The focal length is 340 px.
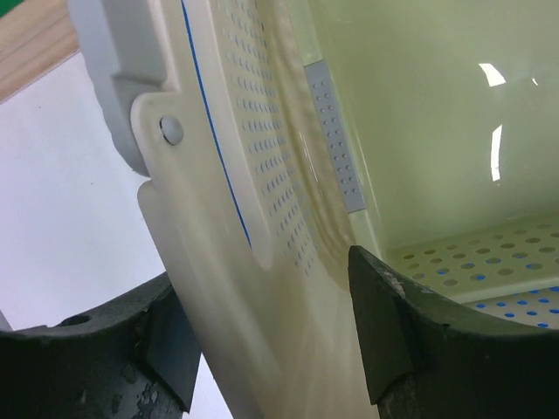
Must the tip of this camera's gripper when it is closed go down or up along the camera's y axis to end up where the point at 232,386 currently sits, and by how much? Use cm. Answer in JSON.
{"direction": "down", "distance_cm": 2.7}

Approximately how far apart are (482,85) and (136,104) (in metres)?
0.251

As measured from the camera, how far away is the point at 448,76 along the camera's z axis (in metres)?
0.243

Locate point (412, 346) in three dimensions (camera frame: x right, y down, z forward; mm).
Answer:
(29, 31, 76)

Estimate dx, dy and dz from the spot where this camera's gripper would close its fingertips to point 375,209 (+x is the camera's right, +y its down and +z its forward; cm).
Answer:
(7.3, -1.9, 11.6)

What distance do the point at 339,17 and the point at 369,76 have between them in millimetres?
47

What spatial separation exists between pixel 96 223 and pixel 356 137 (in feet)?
0.780

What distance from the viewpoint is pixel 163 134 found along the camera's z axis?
77 mm

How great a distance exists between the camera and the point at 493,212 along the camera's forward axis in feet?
0.839

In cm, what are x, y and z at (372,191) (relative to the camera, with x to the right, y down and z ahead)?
(6.8, -1.3, 26.5)

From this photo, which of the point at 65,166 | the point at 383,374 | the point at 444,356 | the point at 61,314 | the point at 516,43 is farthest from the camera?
the point at 61,314

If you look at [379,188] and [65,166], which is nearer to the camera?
[379,188]

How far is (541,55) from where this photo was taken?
0.760 feet

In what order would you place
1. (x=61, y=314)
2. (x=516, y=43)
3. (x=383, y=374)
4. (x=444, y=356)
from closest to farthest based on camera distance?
(x=444, y=356) → (x=383, y=374) → (x=516, y=43) → (x=61, y=314)

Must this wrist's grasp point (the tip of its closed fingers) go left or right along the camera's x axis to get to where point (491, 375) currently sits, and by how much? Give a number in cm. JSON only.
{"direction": "right", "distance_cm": 3.4}

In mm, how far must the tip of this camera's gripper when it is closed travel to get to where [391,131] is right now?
155

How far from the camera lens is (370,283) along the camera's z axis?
111 mm

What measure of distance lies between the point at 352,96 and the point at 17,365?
0.249 m

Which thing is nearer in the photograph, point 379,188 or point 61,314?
point 379,188

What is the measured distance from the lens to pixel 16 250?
1.043 feet

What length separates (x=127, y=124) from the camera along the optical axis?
0.070m

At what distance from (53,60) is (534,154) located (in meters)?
0.382

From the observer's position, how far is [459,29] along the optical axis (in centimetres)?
23.7

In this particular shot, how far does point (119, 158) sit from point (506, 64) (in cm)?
30.8

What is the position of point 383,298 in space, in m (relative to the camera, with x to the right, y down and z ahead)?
(0.028, 0.026, 0.098)

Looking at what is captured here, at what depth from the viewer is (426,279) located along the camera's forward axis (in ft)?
0.734

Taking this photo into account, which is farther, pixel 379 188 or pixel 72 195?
pixel 72 195
